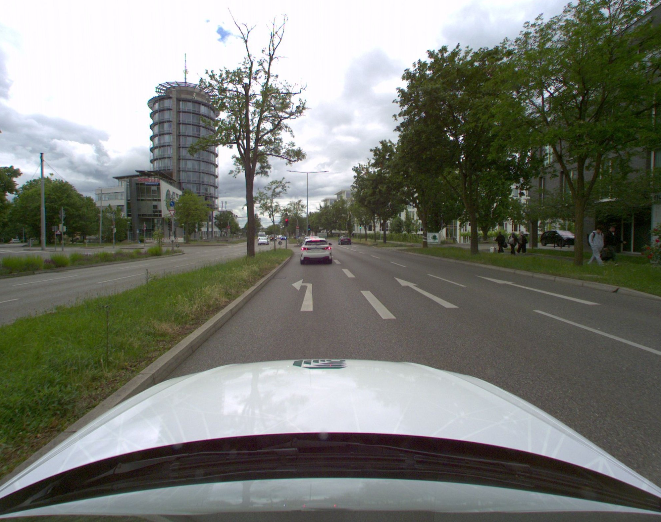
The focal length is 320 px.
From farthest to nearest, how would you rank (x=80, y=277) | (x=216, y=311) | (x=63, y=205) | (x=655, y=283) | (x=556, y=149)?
(x=63, y=205)
(x=80, y=277)
(x=556, y=149)
(x=655, y=283)
(x=216, y=311)

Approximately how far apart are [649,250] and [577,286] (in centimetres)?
193

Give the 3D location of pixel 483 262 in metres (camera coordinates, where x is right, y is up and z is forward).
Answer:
(6.83, -0.03, 14.81)

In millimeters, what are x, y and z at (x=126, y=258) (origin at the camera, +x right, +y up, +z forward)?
(-15228, 206, 23246)

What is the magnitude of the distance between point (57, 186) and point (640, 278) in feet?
245

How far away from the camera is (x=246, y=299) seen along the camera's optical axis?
7.57 m

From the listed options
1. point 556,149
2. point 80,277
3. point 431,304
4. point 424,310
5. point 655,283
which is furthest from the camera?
point 80,277

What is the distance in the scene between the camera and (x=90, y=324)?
15.6 feet

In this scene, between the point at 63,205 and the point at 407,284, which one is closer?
the point at 407,284

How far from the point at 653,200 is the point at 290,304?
15.3 meters

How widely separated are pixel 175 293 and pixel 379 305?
4.55m

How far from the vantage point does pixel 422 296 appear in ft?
26.7

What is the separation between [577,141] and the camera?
9.45 meters

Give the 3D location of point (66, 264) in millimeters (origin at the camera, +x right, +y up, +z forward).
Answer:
(-15133, -213, 17703)

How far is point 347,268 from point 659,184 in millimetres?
13429

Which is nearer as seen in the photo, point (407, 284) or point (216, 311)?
point (216, 311)

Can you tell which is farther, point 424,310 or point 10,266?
point 10,266

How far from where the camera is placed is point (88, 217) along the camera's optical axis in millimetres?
56676

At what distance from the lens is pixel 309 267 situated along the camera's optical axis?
16111mm

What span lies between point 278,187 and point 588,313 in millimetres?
22867

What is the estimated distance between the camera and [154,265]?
19770 mm

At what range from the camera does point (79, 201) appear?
59224 mm

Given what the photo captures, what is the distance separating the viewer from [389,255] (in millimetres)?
23637
